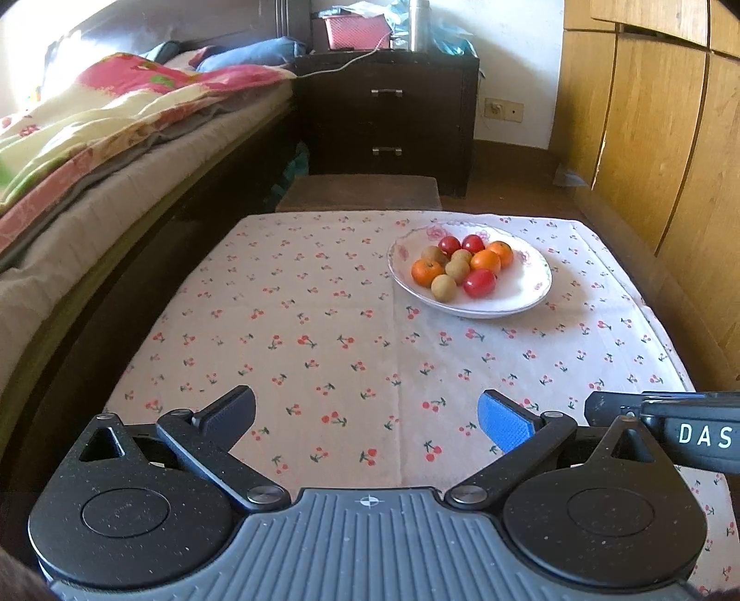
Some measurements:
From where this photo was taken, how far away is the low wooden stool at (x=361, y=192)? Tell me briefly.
Approximately 589mm.
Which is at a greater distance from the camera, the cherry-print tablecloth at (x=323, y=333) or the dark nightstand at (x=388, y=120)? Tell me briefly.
The dark nightstand.
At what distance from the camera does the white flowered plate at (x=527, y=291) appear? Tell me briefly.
Roughly 354mm.
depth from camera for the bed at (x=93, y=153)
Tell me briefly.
Maybe 269mm.
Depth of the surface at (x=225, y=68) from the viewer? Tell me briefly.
Roughly 682mm.
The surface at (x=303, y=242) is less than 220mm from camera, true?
No
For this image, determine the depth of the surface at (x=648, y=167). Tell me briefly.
659mm or so.
